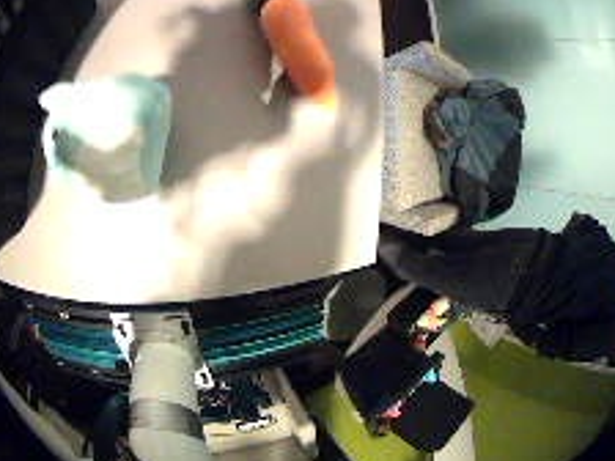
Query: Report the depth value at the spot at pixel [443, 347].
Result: 142.3 cm
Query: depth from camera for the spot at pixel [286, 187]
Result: 25.8 cm
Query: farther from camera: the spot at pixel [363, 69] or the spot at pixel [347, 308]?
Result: the spot at pixel [347, 308]
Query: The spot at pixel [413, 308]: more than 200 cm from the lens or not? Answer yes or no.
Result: no
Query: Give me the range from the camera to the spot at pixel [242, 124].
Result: 21.0 cm
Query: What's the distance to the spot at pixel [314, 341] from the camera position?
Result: 41.6 cm
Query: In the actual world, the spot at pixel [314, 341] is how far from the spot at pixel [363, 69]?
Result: 51.6 cm
